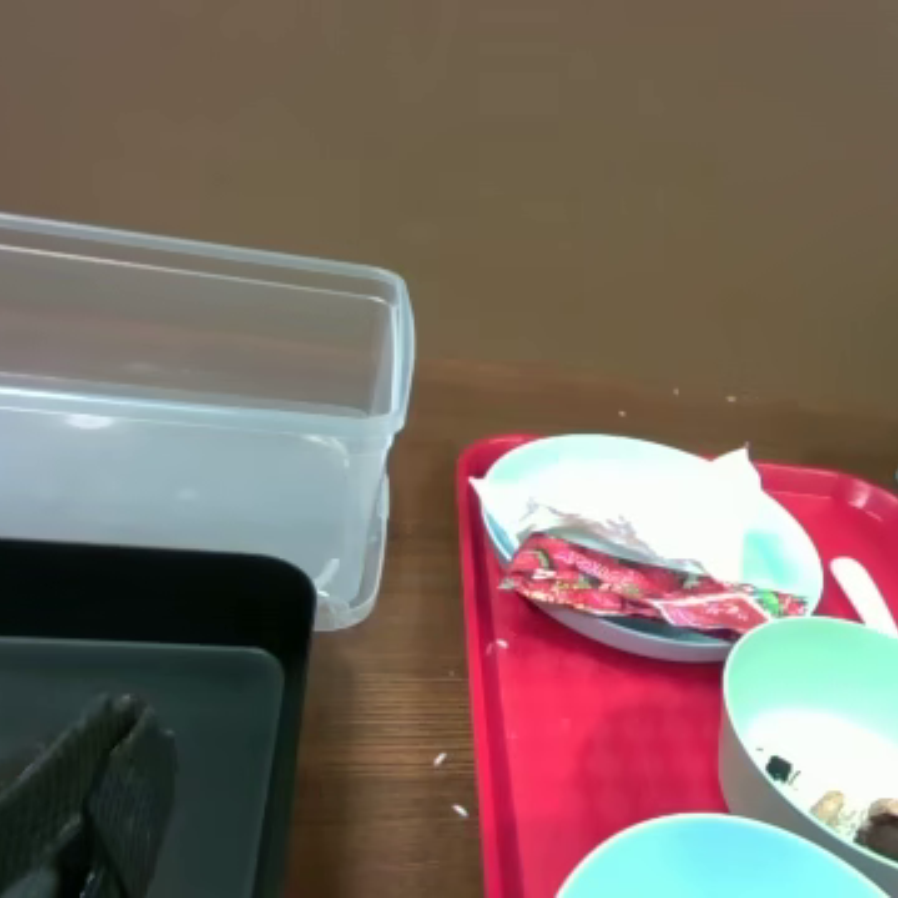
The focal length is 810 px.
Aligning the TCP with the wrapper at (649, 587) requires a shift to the right.
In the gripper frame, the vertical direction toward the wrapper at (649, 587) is down.
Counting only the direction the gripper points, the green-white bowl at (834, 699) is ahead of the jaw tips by 7.5 inches.
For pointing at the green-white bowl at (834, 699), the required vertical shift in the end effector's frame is down.
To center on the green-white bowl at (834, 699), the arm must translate right.
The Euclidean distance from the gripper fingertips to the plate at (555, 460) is 15.2 inches.
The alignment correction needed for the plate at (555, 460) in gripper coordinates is 0.1 inches to the left and 5.7 inches down.
